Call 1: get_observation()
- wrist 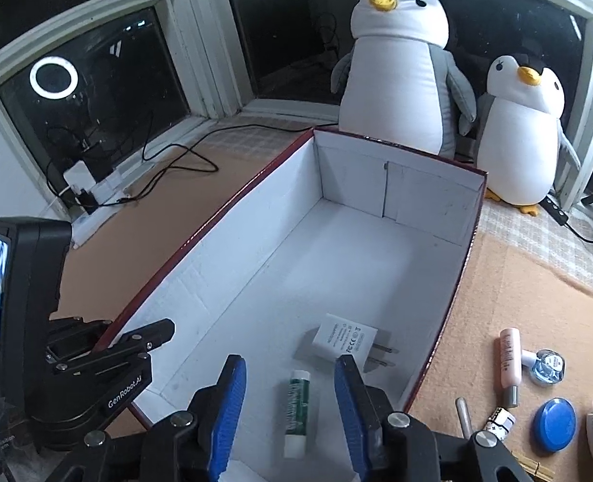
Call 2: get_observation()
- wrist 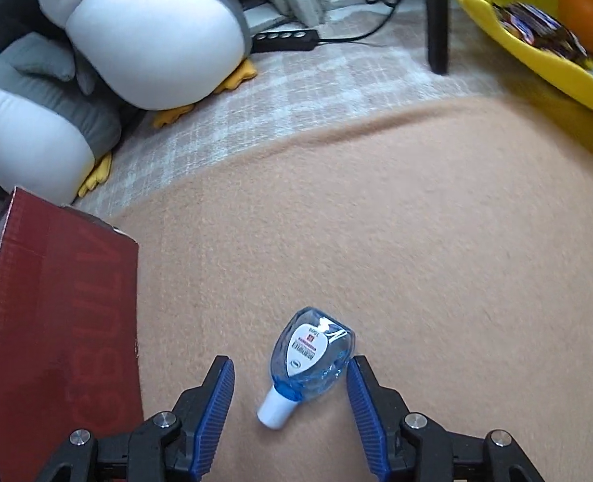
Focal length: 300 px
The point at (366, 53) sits 194 mm from the camera.
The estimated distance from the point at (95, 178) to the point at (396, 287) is 300 mm.
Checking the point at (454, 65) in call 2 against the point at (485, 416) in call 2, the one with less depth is the point at (485, 416) in call 2.
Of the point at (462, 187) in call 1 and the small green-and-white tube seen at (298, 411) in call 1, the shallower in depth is the small green-and-white tube seen at (298, 411) in call 1.
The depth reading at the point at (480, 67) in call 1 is 332 mm.
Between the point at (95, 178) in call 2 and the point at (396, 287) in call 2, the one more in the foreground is the point at (396, 287) in call 2.
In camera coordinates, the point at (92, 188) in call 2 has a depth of 262 mm.
